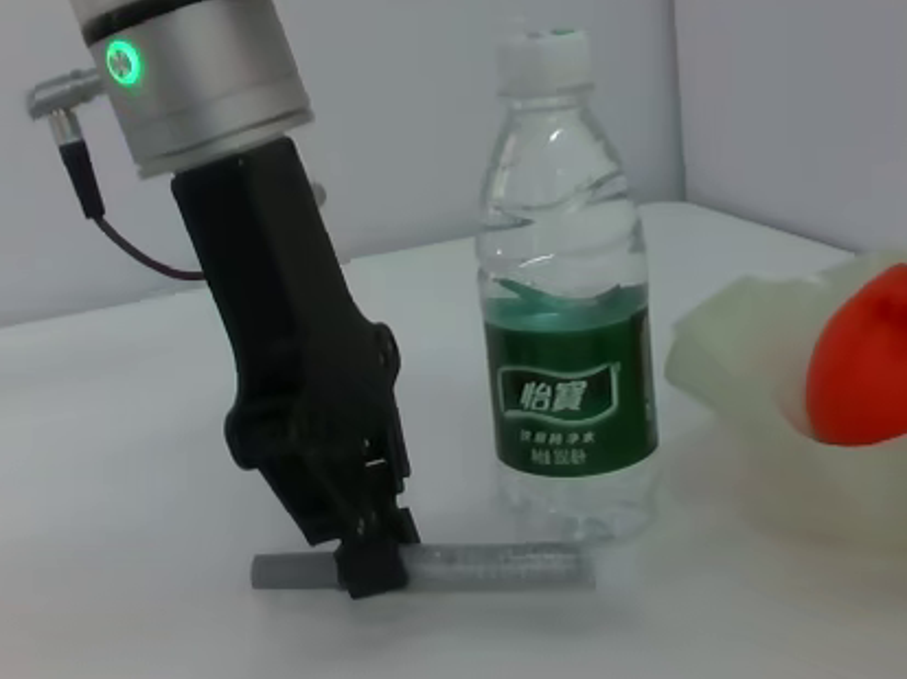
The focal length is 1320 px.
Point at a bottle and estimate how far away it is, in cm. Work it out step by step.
Position in the image: (566, 277)
Edges: (548, 34), (581, 539)
Span in pixels = √((581 − 548)² + (539 − 34)²) = 506 px
Physical span ≈ 17.7 cm
Distance from the camera = focal length × physical span ÷ span in pixels = 1320 × 17.7 ÷ 506 = 46.2 cm
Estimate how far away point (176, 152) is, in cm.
38.8
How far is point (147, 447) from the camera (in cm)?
61.4
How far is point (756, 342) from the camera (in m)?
0.54
